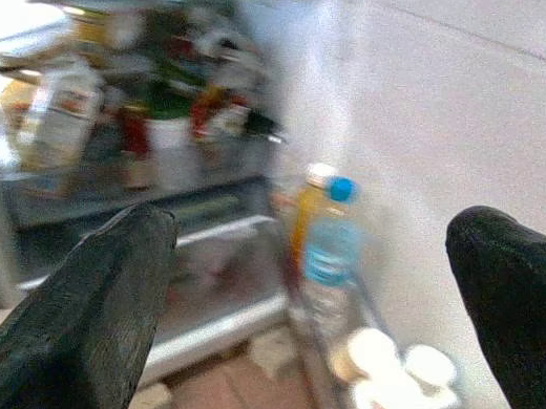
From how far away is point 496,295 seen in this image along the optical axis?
80 mm

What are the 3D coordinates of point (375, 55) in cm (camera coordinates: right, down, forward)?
(13.9, -20.3, 56.7)

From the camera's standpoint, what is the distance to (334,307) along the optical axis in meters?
0.49

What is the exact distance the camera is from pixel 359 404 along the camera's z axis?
13.60 inches

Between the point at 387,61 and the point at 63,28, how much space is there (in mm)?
459

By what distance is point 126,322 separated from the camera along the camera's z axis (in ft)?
0.24

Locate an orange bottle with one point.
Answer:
(308, 206)

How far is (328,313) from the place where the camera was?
49.2 cm

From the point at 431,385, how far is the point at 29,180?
0.59 meters

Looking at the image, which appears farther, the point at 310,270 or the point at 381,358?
the point at 310,270

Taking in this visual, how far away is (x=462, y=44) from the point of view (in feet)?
1.48

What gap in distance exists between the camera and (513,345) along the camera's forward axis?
0.248ft

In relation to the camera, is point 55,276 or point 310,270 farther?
point 310,270

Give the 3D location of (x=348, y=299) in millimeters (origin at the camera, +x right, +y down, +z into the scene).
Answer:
(88, 112, 499)

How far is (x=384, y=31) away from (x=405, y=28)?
3.5cm

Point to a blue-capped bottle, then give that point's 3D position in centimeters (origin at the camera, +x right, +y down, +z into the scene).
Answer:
[332, 248], at (6.4, 4.7, 46.1)

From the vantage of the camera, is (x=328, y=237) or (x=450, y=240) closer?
(x=450, y=240)

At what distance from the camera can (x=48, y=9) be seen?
60.0 centimetres

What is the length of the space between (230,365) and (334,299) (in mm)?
522
